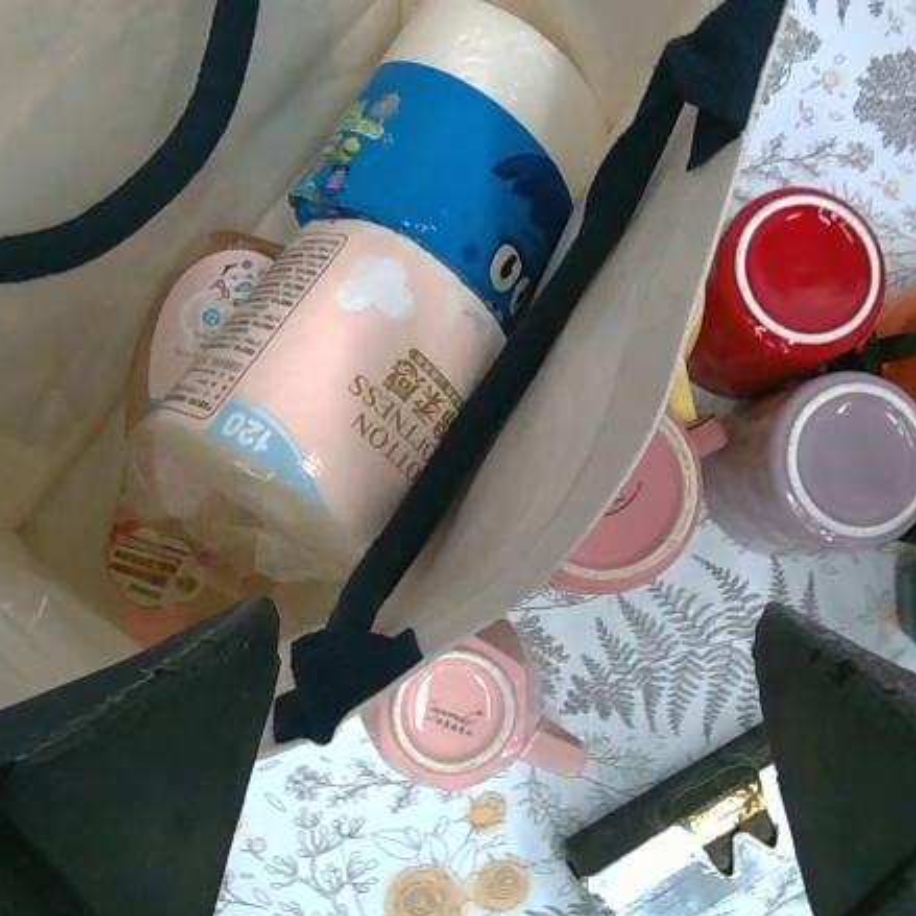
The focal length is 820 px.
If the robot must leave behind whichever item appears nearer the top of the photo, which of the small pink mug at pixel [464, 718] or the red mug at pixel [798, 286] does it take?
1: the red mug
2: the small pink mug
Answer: 2
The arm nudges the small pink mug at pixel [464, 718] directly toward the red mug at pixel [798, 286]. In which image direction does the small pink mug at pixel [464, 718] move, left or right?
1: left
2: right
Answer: 2
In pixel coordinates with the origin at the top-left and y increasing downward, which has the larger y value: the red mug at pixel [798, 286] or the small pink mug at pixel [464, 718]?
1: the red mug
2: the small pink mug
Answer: 2
